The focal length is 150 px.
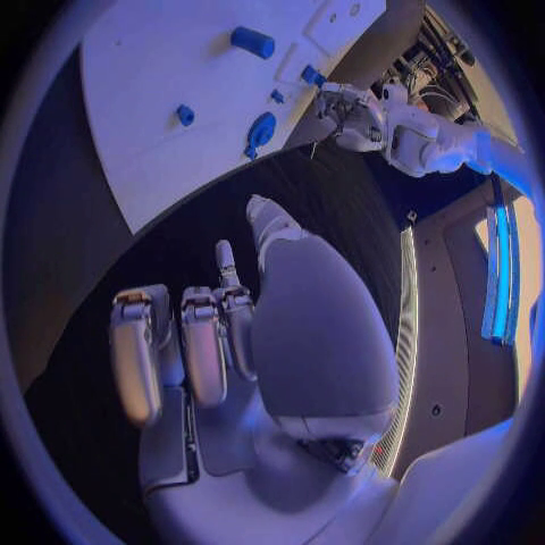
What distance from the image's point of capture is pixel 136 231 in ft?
0.57

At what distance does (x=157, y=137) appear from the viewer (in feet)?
0.33

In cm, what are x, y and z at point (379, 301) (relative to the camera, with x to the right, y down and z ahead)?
(106.5, 22.7, 123.3)

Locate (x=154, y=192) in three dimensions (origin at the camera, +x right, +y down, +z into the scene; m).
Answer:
(-0.147, -0.083, 0.155)

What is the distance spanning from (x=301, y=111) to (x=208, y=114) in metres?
0.26

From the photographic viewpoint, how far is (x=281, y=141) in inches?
13.52

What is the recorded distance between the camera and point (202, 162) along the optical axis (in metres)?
0.20

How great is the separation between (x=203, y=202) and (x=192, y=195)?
0.03 m

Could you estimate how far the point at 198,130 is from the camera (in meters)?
0.14

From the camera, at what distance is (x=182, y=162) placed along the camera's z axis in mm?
160

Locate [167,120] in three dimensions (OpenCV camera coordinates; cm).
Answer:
(-9.4, -11.3, 9.6)

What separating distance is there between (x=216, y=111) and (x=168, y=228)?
16.2 cm

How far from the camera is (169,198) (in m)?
0.19

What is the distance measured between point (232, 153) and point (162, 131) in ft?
0.50

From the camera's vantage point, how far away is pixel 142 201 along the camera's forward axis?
0.477ft

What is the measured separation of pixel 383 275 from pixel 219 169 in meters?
1.70

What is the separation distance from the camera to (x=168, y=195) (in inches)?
7.31

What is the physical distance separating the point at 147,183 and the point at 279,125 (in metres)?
0.27
